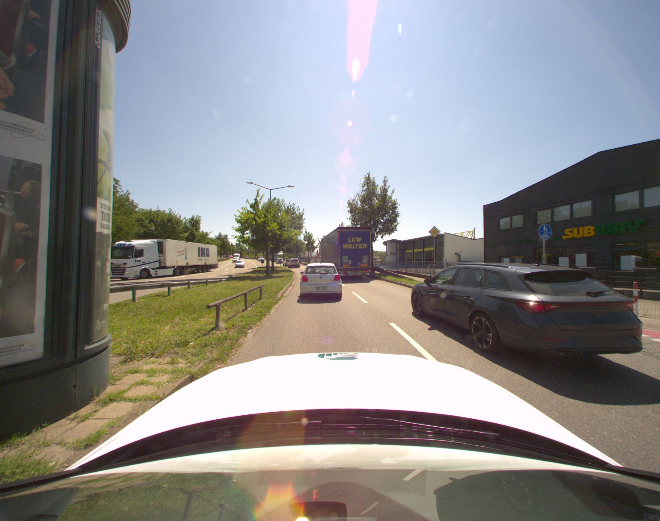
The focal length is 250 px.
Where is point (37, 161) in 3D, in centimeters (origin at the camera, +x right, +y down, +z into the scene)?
(-251, -81, 209)

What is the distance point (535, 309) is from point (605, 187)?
18882 mm

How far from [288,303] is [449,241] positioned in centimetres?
3329

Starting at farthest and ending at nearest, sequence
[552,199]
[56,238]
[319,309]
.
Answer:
[552,199] > [319,309] > [56,238]

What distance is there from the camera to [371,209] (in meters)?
22.2

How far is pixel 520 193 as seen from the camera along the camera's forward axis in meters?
20.5

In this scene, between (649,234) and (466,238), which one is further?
(466,238)

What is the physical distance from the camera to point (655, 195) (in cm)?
1315

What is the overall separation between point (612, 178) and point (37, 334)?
2358 centimetres

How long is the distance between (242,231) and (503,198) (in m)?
23.2

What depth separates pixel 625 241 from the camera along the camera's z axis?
14.2 metres

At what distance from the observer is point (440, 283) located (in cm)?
564

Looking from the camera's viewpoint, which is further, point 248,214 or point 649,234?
point 248,214

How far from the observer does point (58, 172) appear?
2.16m

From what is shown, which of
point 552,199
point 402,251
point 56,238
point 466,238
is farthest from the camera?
point 402,251

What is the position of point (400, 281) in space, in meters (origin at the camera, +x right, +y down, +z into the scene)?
(4.04, 1.36, 15.06)

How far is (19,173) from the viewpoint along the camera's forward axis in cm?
200

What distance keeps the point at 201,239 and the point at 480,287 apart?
4459 cm

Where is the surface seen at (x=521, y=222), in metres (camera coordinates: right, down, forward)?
(15.53, -2.97, 20.57)

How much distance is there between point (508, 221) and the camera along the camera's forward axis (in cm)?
2171

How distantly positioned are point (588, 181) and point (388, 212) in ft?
44.6

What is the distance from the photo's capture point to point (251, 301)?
8988 mm

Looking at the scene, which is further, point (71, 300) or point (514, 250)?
point (514, 250)
